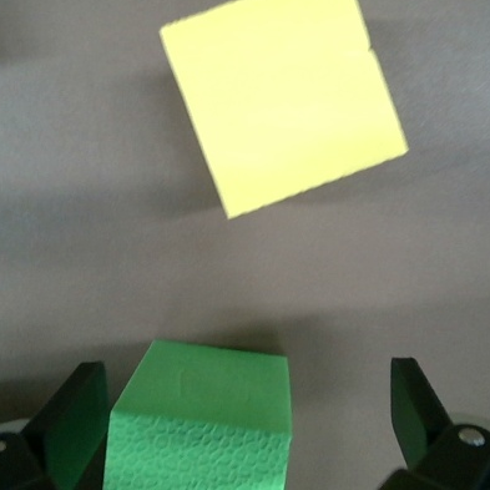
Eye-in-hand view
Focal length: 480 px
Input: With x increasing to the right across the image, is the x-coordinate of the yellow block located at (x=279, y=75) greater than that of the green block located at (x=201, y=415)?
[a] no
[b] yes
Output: b
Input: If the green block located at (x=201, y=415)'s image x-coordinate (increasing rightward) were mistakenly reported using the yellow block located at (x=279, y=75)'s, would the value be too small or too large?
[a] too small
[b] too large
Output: b
